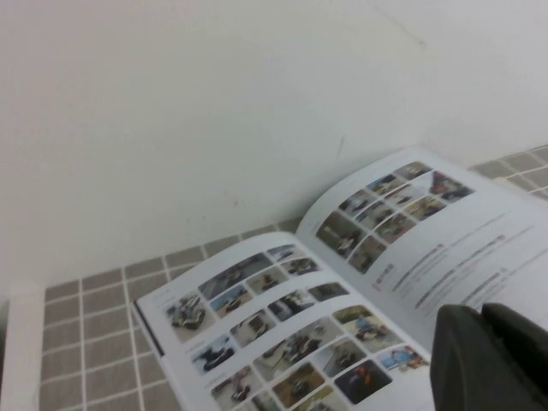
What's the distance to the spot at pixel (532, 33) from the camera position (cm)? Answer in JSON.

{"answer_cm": 63.0}

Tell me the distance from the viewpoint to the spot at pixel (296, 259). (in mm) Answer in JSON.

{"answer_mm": 582}

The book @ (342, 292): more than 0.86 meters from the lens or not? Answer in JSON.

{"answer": false}

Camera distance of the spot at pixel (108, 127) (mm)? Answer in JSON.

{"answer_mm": 509}

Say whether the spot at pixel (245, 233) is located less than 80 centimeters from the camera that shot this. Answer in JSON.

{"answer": true}

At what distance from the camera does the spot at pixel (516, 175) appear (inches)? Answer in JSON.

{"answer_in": 28.1}

